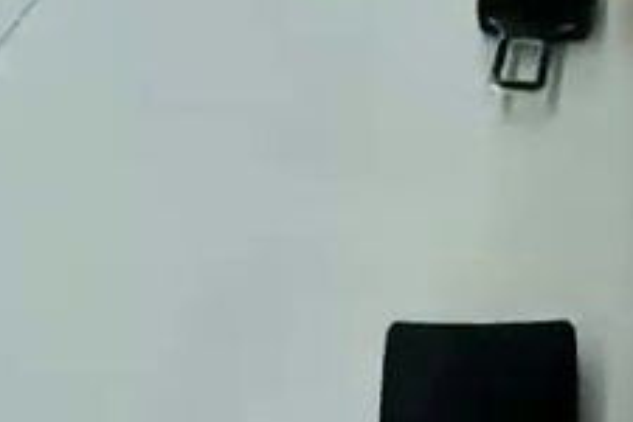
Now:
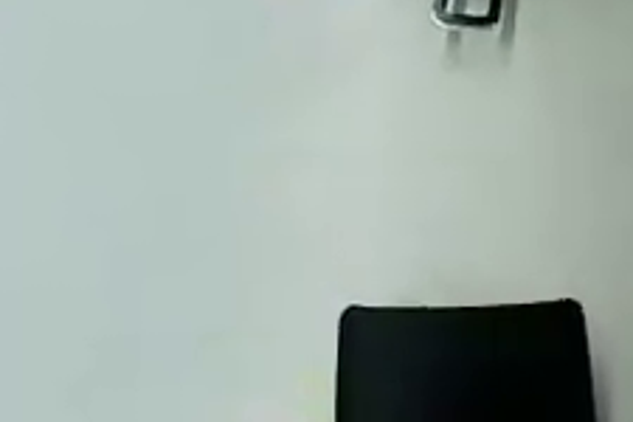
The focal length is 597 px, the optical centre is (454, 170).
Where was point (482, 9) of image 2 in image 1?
[531, 75]
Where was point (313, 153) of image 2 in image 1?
[375, 192]
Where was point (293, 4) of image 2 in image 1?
[363, 61]
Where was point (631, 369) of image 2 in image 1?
[624, 386]
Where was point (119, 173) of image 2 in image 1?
[207, 197]
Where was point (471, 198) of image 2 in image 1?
[503, 237]
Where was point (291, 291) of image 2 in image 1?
[349, 304]
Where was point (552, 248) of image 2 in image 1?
[567, 282]
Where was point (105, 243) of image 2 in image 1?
[192, 255]
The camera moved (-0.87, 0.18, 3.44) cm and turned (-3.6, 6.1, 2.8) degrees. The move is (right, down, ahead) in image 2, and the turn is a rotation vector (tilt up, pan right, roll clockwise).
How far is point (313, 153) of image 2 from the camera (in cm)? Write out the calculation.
Match in image 1: (375, 192)
Lens distortion: small
Without the rotation = (375, 192) rotated by (3.6, -6.1, -2.8) degrees = (309, 160)
Parallax in y = 160 − 153 = 7 px, too small to triangulate
Estimated depth ≈ 17.9 cm
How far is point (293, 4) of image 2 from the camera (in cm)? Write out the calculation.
Match in image 1: (363, 61)
Lens distortion: too large to triangulate
Estimated depth ≈ 21.5 cm
